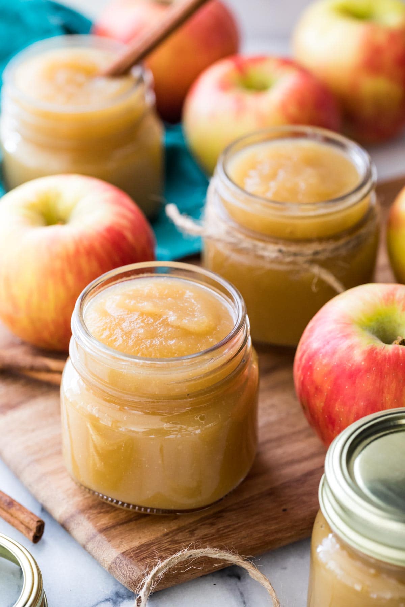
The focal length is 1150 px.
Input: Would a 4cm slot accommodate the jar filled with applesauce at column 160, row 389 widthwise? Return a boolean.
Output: false
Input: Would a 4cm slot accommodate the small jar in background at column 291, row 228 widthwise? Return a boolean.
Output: false
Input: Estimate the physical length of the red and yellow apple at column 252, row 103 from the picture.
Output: about 7.8cm
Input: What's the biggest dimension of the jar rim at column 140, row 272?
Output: about 6.6cm
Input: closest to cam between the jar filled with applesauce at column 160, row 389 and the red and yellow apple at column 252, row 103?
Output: the jar filled with applesauce
